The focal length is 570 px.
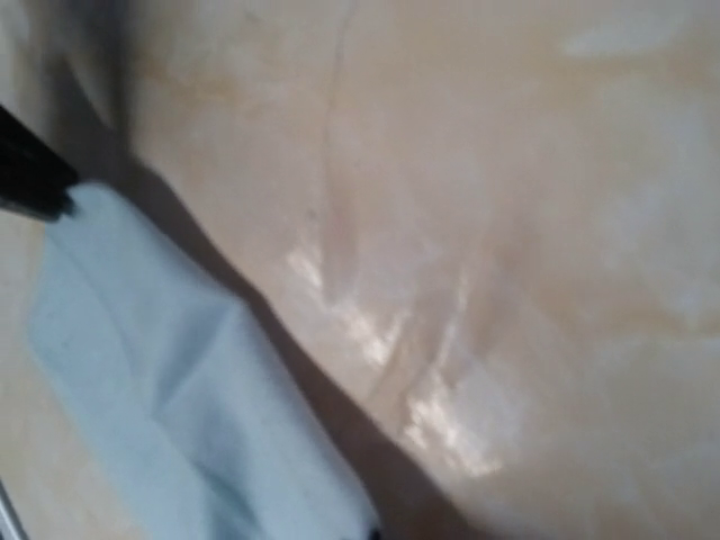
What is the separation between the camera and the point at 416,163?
0.100 m

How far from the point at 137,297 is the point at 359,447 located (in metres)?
0.064

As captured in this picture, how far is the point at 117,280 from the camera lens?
5.31 inches

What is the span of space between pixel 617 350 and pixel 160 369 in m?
0.095

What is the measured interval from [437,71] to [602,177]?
0.114ft

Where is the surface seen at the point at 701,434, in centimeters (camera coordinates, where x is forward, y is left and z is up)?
(7.6, -5.2, -2.5)

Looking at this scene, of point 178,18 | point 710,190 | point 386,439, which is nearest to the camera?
point 710,190

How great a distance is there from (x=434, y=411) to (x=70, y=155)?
0.125 meters

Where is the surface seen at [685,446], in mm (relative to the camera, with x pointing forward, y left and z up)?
(77, -50, -26)

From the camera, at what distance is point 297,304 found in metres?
0.113

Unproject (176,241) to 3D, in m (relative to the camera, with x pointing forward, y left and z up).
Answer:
(0.130, 0.041, 0.007)

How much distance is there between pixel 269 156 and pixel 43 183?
0.055 m

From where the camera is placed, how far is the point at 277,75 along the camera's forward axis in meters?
0.116

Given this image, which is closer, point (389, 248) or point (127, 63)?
point (389, 248)

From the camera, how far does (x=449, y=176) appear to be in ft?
0.319

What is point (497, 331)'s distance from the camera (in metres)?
0.093

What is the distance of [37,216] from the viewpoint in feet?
0.418

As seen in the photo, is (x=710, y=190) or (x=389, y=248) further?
(x=389, y=248)

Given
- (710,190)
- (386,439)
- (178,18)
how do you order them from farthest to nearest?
(178,18), (386,439), (710,190)

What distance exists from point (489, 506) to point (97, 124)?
135mm

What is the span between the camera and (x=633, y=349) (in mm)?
82

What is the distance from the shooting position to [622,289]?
0.083 metres

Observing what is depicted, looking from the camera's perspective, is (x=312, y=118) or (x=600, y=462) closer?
(x=600, y=462)
